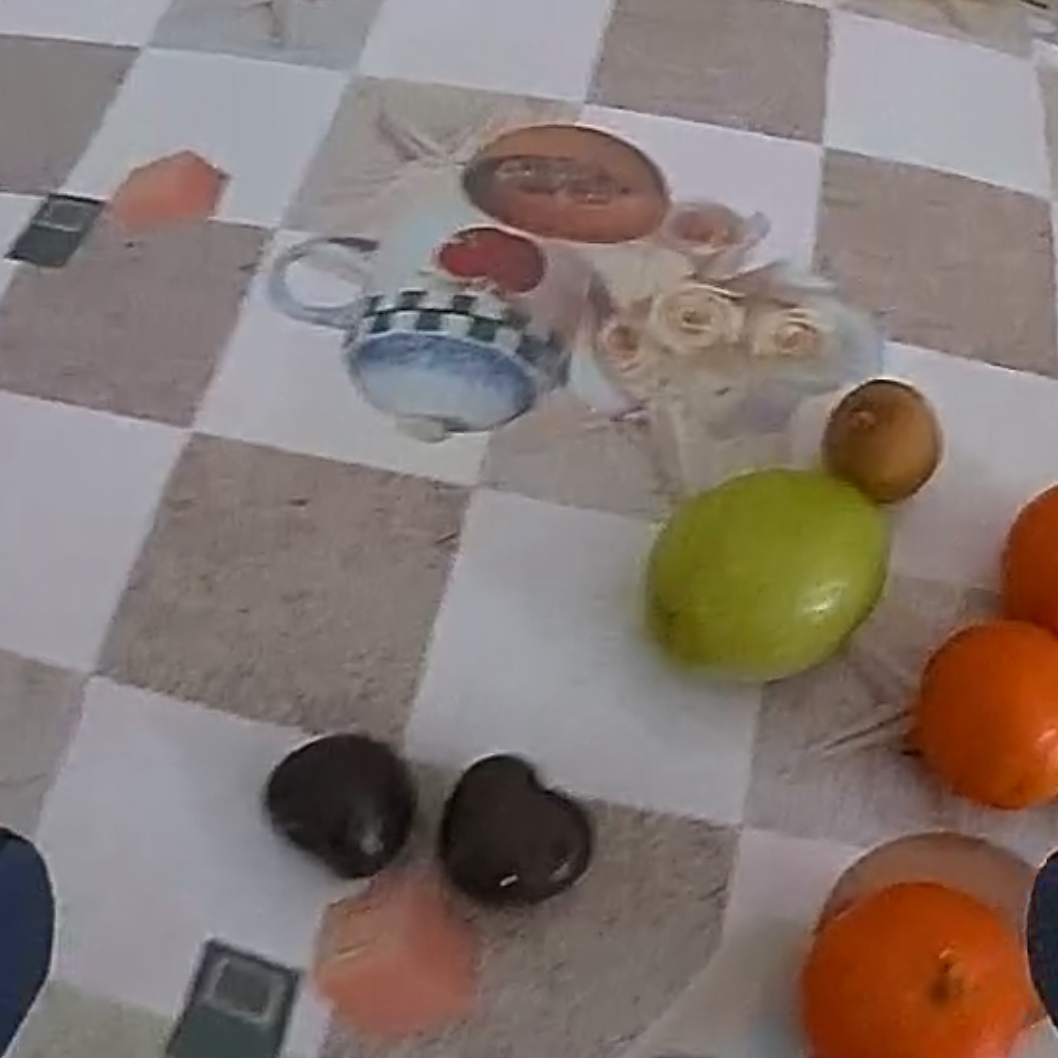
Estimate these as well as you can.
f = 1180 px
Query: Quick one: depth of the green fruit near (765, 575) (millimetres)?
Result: 208 millimetres
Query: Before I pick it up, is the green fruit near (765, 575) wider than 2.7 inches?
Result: no
